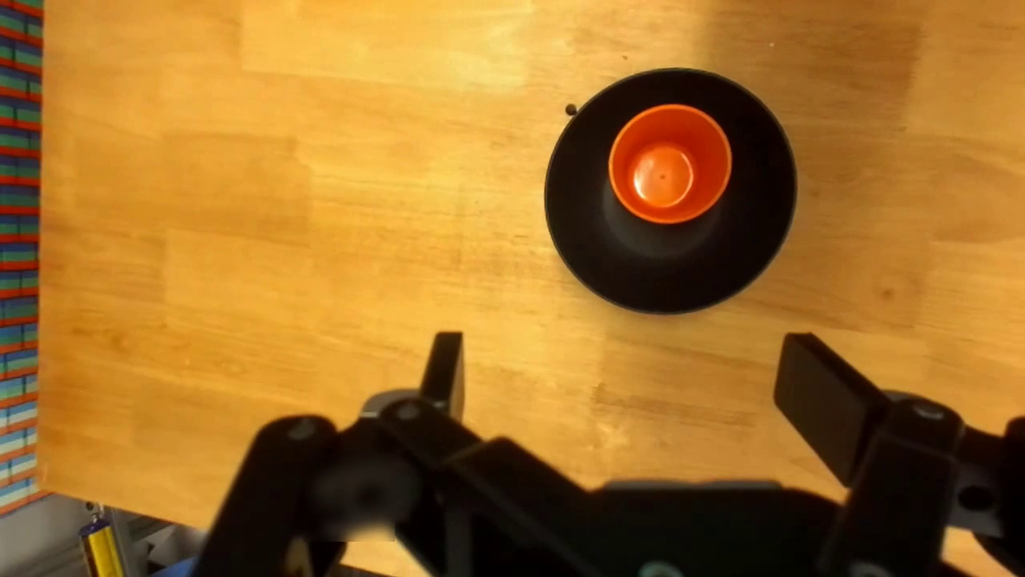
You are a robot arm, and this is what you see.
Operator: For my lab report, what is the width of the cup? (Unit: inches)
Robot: 3.5
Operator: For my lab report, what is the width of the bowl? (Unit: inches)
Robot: 6.8
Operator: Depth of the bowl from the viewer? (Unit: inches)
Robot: 18.1
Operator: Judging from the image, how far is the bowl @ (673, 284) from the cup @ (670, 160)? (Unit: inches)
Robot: 3.8
